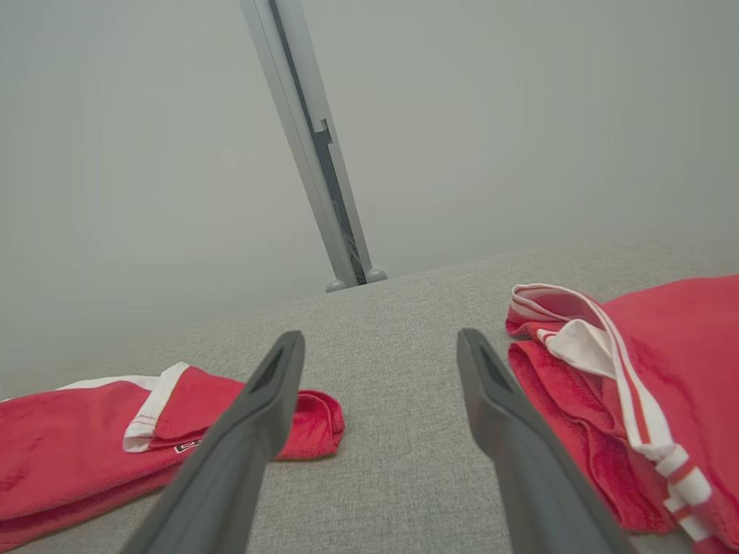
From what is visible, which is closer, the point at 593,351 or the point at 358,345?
the point at 593,351

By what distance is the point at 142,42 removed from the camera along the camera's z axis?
520mm

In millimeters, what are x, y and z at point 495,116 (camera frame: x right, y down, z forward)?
(193, -246, 578)

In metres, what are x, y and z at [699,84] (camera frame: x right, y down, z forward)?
(0.502, -0.294, 0.552)

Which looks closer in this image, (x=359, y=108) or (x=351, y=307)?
(x=351, y=307)

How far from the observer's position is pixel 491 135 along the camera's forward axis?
59.2cm

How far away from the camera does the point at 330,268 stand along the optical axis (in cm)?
69.7

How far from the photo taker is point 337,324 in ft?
1.079

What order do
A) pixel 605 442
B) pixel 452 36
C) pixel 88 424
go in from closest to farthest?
pixel 605 442 < pixel 88 424 < pixel 452 36

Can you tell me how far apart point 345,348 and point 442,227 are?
16.95 inches

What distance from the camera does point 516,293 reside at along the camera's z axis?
24.1 centimetres

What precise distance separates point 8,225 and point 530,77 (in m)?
0.874

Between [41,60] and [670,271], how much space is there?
0.800 meters

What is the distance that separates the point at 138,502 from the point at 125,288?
0.593m

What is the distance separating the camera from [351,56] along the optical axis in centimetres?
54.1

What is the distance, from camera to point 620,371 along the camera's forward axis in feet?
0.556

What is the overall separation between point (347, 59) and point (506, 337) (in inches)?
18.51

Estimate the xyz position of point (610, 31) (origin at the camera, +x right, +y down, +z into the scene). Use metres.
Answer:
(0.342, -0.349, 0.521)

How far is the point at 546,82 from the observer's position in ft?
1.822

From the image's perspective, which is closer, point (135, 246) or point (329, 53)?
point (329, 53)

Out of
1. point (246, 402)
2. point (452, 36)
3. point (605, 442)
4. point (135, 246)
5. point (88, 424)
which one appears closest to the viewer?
point (246, 402)

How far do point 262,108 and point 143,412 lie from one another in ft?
1.555

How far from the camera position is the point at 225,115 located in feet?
1.868
